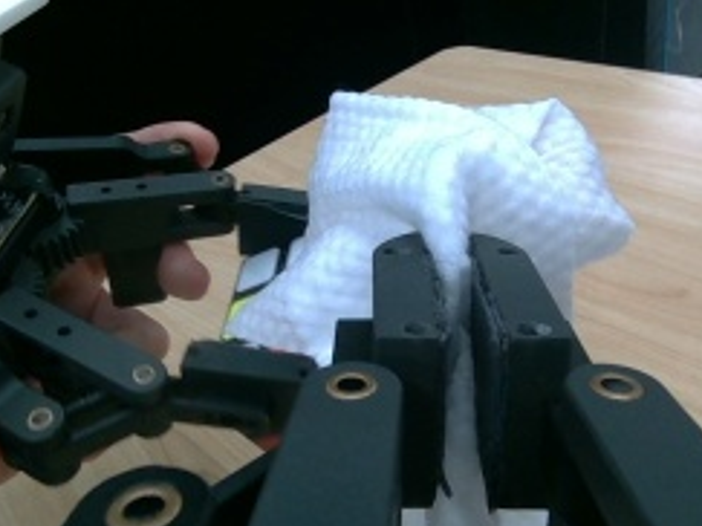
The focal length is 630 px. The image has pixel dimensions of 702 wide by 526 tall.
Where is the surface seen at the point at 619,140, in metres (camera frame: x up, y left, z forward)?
(0.089, -0.195, 0.440)

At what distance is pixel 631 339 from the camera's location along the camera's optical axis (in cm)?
29.4

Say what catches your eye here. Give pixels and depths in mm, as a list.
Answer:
- crumpled white textured wipe (463,186): 104 mm

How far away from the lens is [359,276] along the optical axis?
0.390 feet

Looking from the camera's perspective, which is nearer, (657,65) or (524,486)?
(524,486)

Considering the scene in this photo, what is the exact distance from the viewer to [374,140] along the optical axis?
131 mm

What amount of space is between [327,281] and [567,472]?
6.4cm

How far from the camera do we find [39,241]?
6.81 inches

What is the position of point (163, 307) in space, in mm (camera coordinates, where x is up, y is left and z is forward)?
(-28, 117, 405)

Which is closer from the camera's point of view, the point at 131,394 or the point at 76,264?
the point at 131,394

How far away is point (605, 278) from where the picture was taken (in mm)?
330

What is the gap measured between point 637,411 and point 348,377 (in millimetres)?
30

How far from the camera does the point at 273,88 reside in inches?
49.43

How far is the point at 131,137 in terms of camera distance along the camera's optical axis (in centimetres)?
21.4

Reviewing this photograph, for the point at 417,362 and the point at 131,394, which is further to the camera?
the point at 131,394

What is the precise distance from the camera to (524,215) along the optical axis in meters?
0.107

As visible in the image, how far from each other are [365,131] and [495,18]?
1.476 m

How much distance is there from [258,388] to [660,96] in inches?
17.79
